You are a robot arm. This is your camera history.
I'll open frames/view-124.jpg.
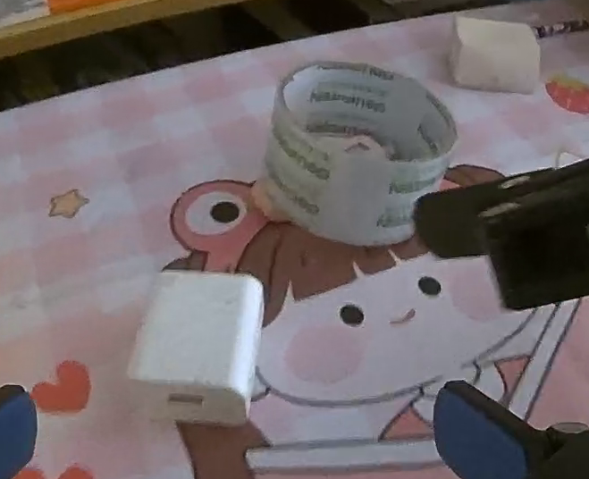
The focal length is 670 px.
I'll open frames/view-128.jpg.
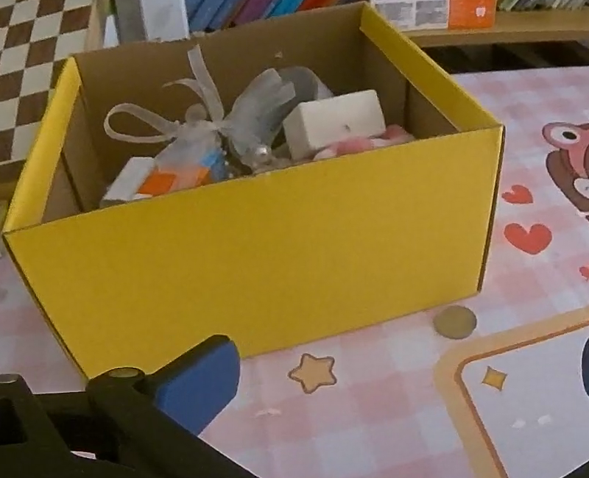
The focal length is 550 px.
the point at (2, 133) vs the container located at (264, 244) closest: the container located at (264, 244)
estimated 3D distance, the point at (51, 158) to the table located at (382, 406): 227 millimetres
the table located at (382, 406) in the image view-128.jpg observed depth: 273 millimetres
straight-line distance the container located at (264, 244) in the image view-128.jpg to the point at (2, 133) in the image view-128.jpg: 305 millimetres
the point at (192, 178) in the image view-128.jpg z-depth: 347 millimetres
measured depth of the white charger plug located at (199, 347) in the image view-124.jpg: 228 millimetres
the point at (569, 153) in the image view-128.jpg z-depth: 425 millimetres
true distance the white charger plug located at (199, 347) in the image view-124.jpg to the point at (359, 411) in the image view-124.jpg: 64 millimetres
